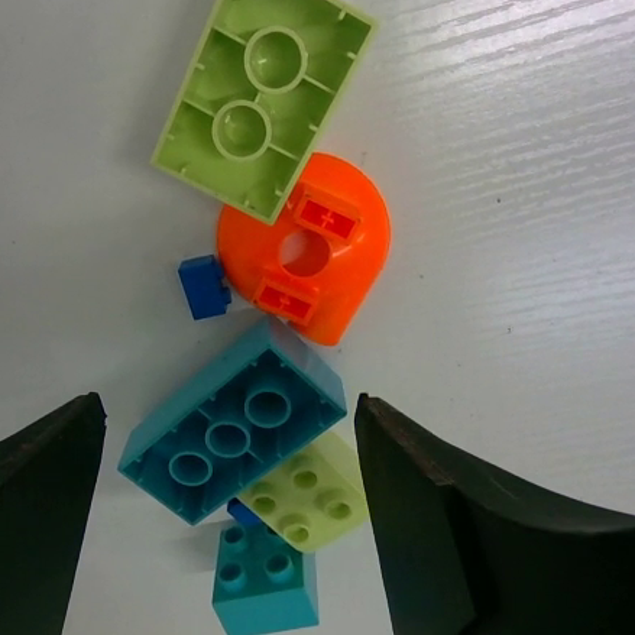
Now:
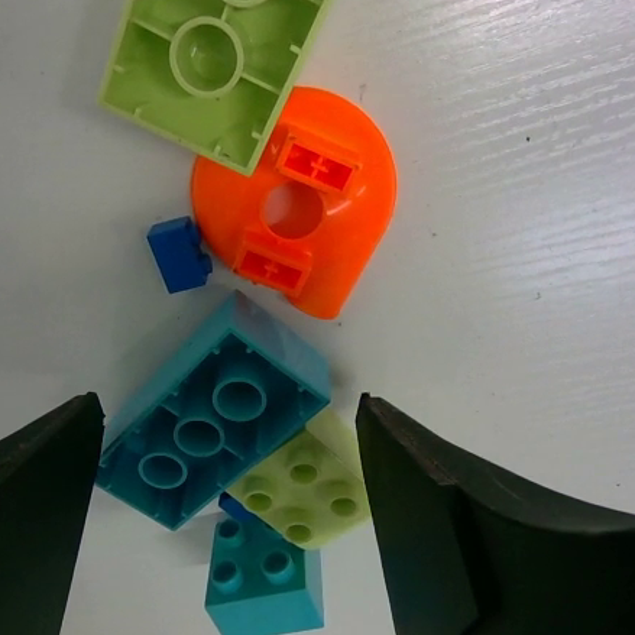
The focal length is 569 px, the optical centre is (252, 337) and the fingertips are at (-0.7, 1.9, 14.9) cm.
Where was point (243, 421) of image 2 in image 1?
[268, 427]
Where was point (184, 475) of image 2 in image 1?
[209, 473]
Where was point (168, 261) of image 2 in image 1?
[195, 291]
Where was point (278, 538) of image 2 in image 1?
[279, 542]
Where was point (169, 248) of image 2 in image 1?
[197, 280]
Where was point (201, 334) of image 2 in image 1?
[236, 350]
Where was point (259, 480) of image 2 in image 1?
[265, 486]
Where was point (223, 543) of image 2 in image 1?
[228, 547]
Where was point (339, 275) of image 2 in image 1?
[341, 308]
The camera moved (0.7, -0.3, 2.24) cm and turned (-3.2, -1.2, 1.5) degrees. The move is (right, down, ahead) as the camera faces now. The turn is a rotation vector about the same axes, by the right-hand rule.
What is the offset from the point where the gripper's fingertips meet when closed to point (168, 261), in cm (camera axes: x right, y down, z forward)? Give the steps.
Same point in image 1: (195, 291)
Lens distortion: small
Without the rotation = (195, 291) rotated by (3.2, 1.2, -1.5) degrees = (205, 260)
Shift in x = 205 − 168 = 37 px
Pixels from centre = 205 − 252 = -47 px
Depth = (focal length × move right − pixels from centre × move ahead) / shift = (569 × 0.7 − (-47) × 2.24) / 37 = (398.3 − (-105.28)) / 37 = 503.58 / 37 = 13.6 cm
Right of the camera = (x − centre x) × depth / focal length = (168 − 252) × 13.6 / 569 = -2.0 cm
Down from the camera = (y − centre y) × depth / focal length = (261 − 337) × 13.6 / 569 = -1.8 cm
From the fingertips = (right, down, depth) − fingertips = (-2.0, -1.8, 13.6) − (-0.7, 1.9, 14.9) = (-1.3, -3.7, -1.3) cm
Between the fingers? no
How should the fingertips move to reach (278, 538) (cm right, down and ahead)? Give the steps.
Same point in image 1: (279, 542)
Lens distortion: small
Without the rotation = (279, 542) rotated by (3.2, 1.2, -1.5) degrees = (295, 506)
Shift in y = 506 − 538 = -32 px
Pixels from centre = 506 − 337 = 169 px
Depth = (focal length × move down − pixels from centre × move ahead) / shift = (569 × (-0.3) − 169 × 2.24) / (-32) = (-170.7 − 378.56) / (-32) = -549.26 / (-32) = 17.2 cm
Right of the camera = (x − centre x) × depth / focal length = (278 − 252) × 17.2 / 569 = 0.8 cm
Down from the camera = (y − centre y) × depth / focal length = (538 − 337) × 17.2 / 569 = 6.1 cm
From the fingertips = (right, down, depth) − fingertips = (0.8, 6.1, 17.2) − (-0.7, 1.9, 14.9) = (1.5, 4.2, 2.3) cm
Between the fingers? no
